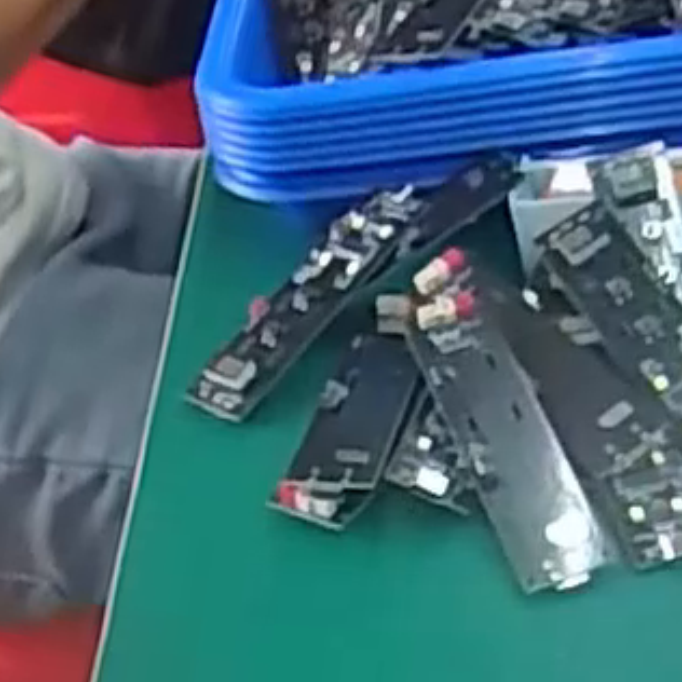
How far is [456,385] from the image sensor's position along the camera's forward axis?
384mm

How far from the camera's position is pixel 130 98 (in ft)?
4.033

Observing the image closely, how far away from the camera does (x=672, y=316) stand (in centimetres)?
38.3

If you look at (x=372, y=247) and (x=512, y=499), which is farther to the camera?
(x=372, y=247)

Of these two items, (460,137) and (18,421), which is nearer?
(460,137)

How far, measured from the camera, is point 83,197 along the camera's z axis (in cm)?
86.1

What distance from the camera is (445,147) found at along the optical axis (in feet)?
1.468

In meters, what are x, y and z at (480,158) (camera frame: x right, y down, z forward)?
(0.043, -0.056, 0.445)

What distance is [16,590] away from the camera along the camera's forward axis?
2.432ft

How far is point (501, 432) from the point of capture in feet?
1.198

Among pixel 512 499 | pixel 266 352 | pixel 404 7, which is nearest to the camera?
pixel 512 499

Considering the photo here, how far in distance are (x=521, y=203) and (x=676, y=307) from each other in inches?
2.55

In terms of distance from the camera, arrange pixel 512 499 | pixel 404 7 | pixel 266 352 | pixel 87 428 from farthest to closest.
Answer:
1. pixel 87 428
2. pixel 404 7
3. pixel 266 352
4. pixel 512 499

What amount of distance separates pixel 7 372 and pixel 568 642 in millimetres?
380

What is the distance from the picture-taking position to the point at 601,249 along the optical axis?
39.6 cm

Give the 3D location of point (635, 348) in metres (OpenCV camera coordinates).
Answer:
(0.079, 0.002, 0.383)

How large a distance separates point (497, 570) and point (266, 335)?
3.78 inches

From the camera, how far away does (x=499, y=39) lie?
1.458 ft

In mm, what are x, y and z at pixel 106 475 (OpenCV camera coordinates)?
(-112, 66, 712)

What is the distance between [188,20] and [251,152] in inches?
24.09

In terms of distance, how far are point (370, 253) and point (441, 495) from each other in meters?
0.104

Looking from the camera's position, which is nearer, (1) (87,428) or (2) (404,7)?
(2) (404,7)

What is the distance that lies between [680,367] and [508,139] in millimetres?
107
